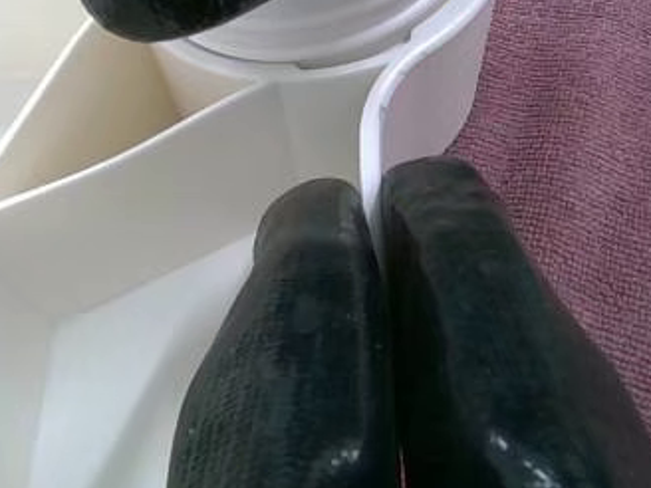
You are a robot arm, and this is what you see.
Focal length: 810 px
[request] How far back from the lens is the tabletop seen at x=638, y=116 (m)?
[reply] 0.156 metres.
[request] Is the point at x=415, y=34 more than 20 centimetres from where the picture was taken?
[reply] Nope.
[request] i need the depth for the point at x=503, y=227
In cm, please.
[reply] 7.5 centimetres.
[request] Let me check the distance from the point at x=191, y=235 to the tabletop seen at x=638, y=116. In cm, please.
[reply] 8.9 centimetres.
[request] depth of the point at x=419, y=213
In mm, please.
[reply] 80 millimetres.
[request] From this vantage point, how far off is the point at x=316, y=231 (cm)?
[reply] 7.6 centimetres.
